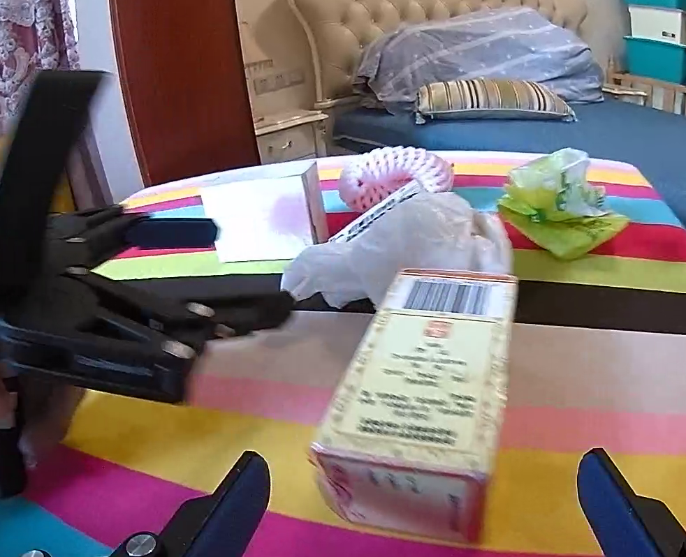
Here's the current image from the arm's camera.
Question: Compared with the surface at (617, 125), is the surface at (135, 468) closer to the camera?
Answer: Yes.

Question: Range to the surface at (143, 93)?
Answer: 0.795 m.

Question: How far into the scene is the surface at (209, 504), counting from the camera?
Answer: 0.083 m.

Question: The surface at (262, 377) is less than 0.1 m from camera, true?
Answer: No.

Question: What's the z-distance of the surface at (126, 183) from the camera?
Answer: 1.564 m.

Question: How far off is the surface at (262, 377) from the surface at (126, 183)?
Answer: 1.645 m.

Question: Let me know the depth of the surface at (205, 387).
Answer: 0.227 m.

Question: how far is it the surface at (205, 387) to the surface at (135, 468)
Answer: 0.061 m.

